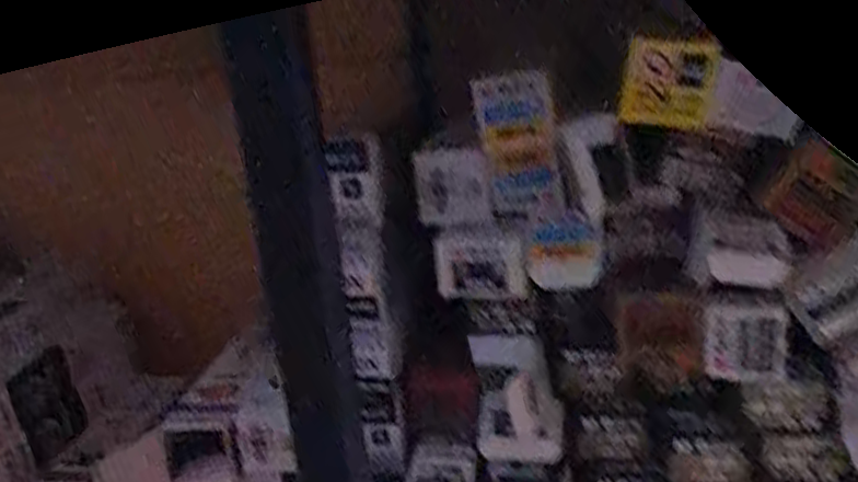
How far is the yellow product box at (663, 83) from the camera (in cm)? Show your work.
Edge pixels: (621, 83), (715, 83)
Real size ≈ 5.0 cm
Size in the image = 715 - 621 = 94 px
Focal length ≈ 790 px
Depth = focal length × real size / size in the image = 790 × 5.0 / 94 = 42.0 cm
